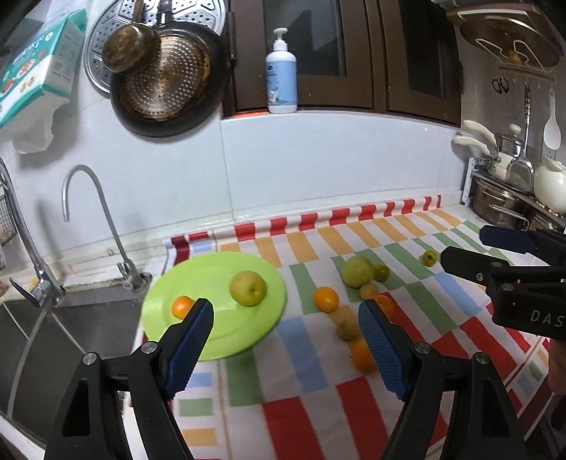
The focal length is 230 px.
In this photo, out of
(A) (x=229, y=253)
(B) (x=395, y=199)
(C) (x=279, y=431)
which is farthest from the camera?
(B) (x=395, y=199)

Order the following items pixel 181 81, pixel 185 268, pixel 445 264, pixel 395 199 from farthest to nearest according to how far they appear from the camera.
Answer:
pixel 395 199, pixel 185 268, pixel 181 81, pixel 445 264

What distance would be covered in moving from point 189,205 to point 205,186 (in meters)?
0.05

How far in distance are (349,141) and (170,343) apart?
0.49 metres

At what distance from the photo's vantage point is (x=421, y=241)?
1.425 ft

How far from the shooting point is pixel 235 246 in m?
0.46

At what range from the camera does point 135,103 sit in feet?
0.93

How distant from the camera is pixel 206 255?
0.40 m

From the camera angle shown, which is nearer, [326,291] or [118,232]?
[326,291]

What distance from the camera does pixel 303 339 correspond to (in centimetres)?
26.0

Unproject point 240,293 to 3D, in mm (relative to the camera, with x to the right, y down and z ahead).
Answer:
(-56, 83, 290)

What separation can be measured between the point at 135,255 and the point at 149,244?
0.05 meters

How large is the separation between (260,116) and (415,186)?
1.477 ft

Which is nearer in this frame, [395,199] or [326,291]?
[326,291]

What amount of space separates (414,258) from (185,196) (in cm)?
46.7

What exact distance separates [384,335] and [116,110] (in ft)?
1.57

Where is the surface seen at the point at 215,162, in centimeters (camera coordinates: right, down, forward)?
(-13.0, -13.1, 41.5)

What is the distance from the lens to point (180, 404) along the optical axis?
0.18m

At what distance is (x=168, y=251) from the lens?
0.45 metres

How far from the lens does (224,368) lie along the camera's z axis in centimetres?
22.6

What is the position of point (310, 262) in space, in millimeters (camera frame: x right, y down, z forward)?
(49, 57, 402)

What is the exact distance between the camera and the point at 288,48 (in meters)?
0.40

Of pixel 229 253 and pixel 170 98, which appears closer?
pixel 170 98
